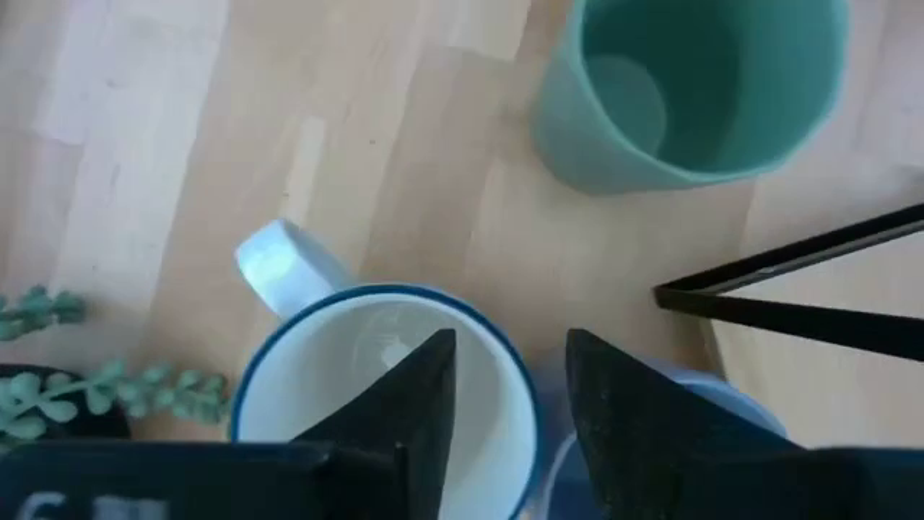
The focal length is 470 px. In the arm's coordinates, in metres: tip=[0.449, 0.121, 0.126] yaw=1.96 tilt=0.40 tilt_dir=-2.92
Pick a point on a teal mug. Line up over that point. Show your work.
Teal mug: at (692, 87)
Spot straight below the gripper: (467, 313)
Offset right in the picture ≈ 0.110 m
Offset up in the picture ≈ 0.112 m
Picture right, in the arm's axes = (cos(yaw), sin(yaw)) = (cos(1.96), sin(1.96)) = (-0.379, 0.925)
Picture up, in the arm's axes = (-sin(yaw), cos(yaw)) = (-0.925, -0.379)
Move = offset right × picture right + offset up × picture up = 0.110 × (-0.379, 0.925) + 0.112 × (-0.925, -0.379) = (-0.145, 0.059) m
New position = tip + move = (0.449, 0.121) + (-0.145, 0.059) = (0.304, 0.180) m
Length of the move = √((-0.145)² + 0.059²) = 0.157 m
Lined up before the move (within 0.02 m)? 0.157 ≥ 0.02, so no
